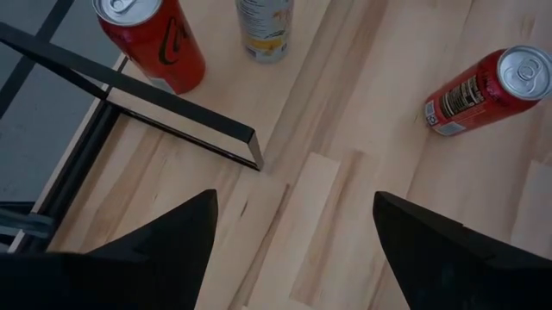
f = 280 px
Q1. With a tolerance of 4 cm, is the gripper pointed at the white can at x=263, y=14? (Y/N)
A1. N.

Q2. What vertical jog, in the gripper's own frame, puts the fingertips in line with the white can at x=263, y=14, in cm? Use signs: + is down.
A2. -9.1

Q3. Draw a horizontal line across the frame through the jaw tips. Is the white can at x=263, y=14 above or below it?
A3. Above.

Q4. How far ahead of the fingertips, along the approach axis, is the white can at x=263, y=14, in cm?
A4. 18.1

